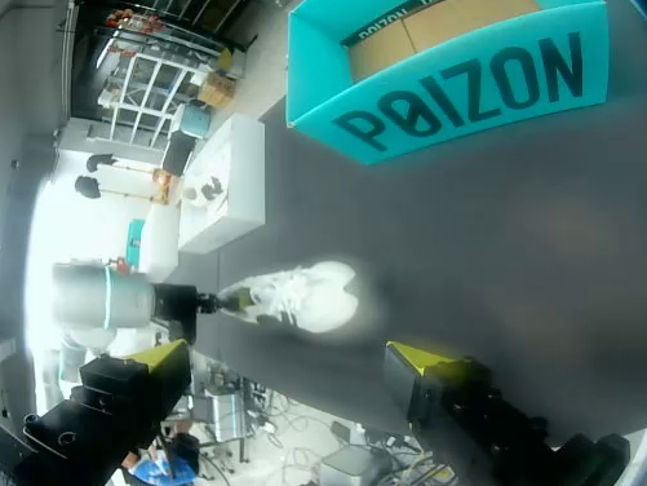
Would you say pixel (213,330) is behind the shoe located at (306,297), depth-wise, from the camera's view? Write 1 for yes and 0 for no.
1
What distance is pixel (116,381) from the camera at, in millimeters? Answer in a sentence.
In camera coordinates, pixel (116,381) has a depth of 55 millimeters.
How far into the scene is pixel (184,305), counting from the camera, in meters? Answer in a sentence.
The distance between the lens and pixel (184,305) is 0.405 meters.
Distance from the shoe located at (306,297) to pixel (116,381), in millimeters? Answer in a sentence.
From pixel (116,381) to the shoe located at (306,297) it is 304 millimeters.
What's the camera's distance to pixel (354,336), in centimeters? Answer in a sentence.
In camera coordinates, pixel (354,336) has a depth of 40.4 centimeters.
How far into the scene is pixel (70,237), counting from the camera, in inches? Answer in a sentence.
Looking through the camera, pixel (70,237) is about 113.4 inches away.
